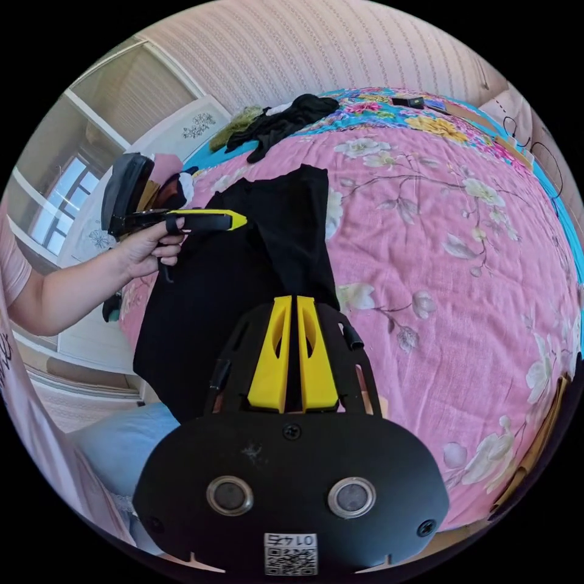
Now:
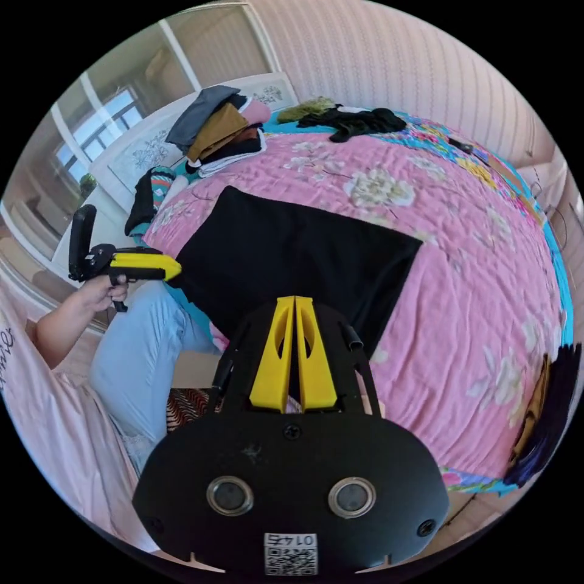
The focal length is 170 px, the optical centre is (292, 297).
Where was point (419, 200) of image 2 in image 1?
[351, 217]
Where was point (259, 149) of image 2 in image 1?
[184, 202]
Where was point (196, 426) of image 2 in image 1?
on the gripper
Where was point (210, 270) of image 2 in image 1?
[155, 375]
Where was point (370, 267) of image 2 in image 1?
hidden
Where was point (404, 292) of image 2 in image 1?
hidden
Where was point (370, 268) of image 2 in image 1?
hidden
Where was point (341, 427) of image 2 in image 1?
on the gripper
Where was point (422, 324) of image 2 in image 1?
hidden
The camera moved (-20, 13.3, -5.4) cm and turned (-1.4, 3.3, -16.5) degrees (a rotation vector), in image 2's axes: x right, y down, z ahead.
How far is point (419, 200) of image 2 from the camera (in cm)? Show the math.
In image 1: (351, 217)
Lens distortion: too large to triangulate
Depth ≈ 30.9 cm
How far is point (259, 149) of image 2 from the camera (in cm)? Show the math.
In image 1: (184, 202)
Lens distortion: too large to triangulate
Depth ≈ 58.2 cm
